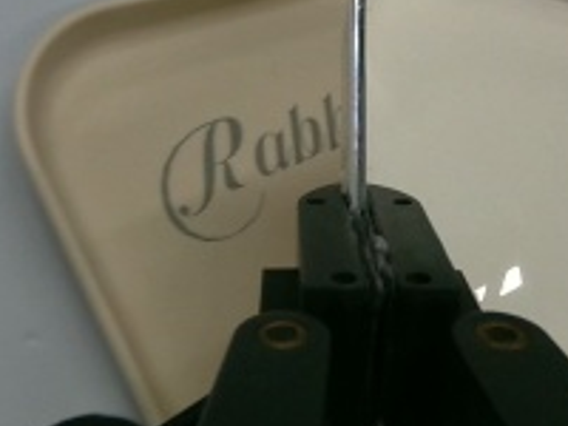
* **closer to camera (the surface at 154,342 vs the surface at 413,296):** the surface at 413,296
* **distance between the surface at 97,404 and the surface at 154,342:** 19mm
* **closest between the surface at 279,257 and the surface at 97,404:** the surface at 97,404
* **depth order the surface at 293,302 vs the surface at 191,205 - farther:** the surface at 191,205
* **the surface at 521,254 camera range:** 175mm
